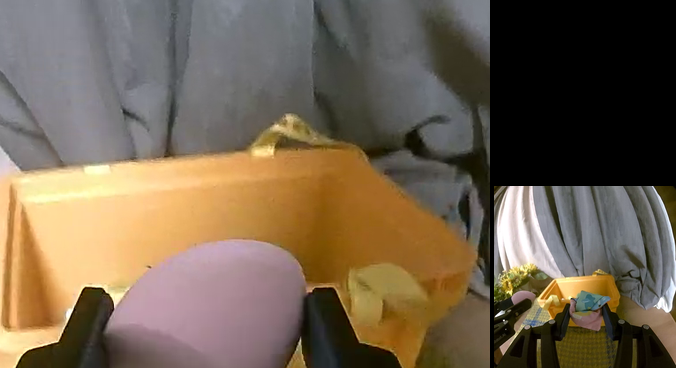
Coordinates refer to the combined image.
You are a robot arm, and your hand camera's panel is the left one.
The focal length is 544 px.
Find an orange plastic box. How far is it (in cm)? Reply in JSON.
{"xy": [215, 186], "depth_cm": 42.7}
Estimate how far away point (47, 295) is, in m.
0.417
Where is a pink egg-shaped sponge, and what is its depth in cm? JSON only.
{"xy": [206, 327], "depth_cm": 10.0}
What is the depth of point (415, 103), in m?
0.519
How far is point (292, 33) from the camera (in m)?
0.444
